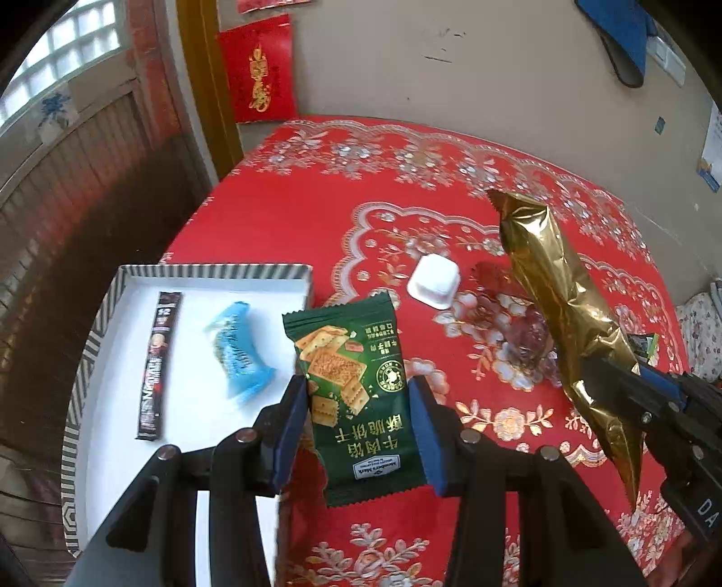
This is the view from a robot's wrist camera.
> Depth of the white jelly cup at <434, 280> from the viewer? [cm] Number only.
23.7
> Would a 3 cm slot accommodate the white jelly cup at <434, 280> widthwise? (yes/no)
no
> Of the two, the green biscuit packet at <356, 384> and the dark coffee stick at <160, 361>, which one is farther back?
dark coffee stick
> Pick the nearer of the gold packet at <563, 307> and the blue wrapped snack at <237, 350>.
gold packet
